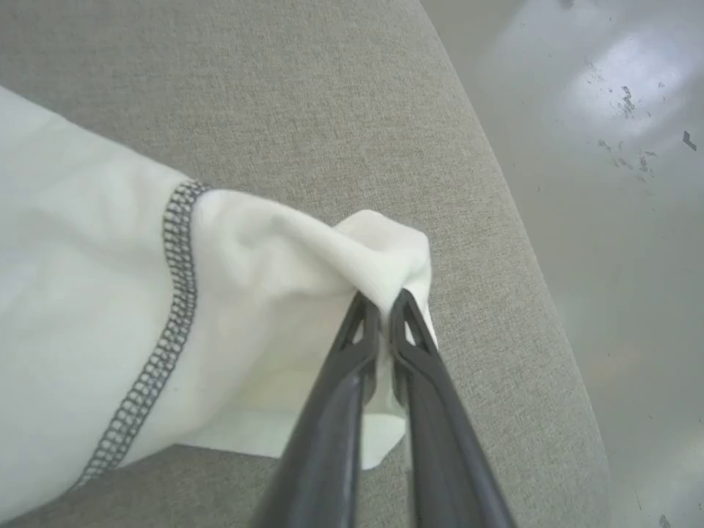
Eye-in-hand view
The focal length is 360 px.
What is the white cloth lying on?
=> A grey-beige woven surface
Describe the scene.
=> A dark two-fingered gripper pinches a piece of white fabric with a line of dark grey stitching. The fabric lies on a grey-beige woven surface with a curved edge. Beyond it is a shiny grey floor with some scuffs and light reflections.
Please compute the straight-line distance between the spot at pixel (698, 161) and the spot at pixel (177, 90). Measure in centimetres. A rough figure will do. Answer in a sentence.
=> Between the spot at pixel (698, 161) and the spot at pixel (177, 90), the distance is 115 cm.
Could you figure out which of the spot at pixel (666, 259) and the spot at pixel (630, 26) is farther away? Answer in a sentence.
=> Out of the spot at pixel (666, 259) and the spot at pixel (630, 26), the one further from the camera is the spot at pixel (630, 26).
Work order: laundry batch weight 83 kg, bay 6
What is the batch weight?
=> 83 kg
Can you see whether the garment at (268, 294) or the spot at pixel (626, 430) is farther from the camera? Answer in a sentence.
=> Of the garment at (268, 294) and the spot at pixel (626, 430), the one farther from the camera is the spot at pixel (626, 430).
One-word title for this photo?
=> Grasping
